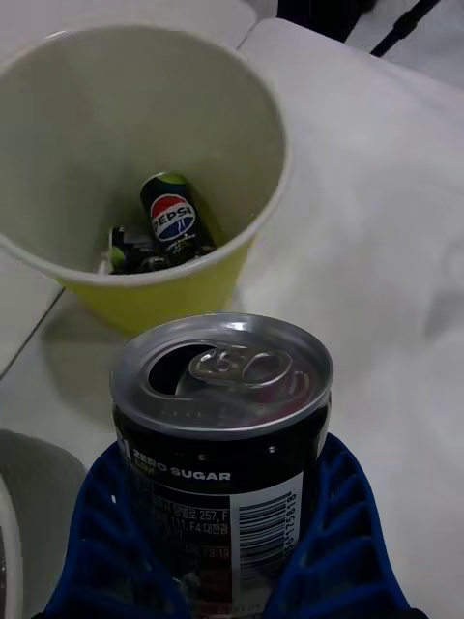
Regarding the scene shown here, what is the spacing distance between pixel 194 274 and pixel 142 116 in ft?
0.659

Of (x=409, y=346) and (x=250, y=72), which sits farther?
(x=409, y=346)

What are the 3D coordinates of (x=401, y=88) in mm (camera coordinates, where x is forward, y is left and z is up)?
(581, -264, 344)

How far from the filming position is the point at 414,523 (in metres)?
0.379

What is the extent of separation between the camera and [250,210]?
1.096 ft

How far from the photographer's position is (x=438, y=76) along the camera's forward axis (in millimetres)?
1674

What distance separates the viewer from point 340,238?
0.484 metres

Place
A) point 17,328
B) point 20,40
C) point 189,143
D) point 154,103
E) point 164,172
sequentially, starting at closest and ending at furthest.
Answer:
1. point 154,103
2. point 189,143
3. point 164,172
4. point 17,328
5. point 20,40

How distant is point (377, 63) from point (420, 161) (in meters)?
0.193

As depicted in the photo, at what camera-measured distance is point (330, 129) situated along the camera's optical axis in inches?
21.41

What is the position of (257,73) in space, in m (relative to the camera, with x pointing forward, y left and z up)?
(0.263, -0.019, 0.166)

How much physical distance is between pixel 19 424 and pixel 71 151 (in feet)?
0.895

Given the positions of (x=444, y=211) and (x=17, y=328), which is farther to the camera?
(x=444, y=211)

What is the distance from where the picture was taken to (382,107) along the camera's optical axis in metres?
0.565

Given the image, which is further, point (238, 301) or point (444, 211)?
point (444, 211)

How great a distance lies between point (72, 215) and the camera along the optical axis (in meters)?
0.360

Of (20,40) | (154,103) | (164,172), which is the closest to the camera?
(154,103)

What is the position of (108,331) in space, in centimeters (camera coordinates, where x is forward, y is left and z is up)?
(42.5, 13.6, -2.2)

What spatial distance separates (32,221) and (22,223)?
0.021 metres

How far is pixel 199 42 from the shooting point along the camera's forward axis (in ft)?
0.897

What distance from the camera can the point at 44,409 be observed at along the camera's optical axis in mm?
394

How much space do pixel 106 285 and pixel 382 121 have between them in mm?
528

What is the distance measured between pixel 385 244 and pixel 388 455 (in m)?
0.255
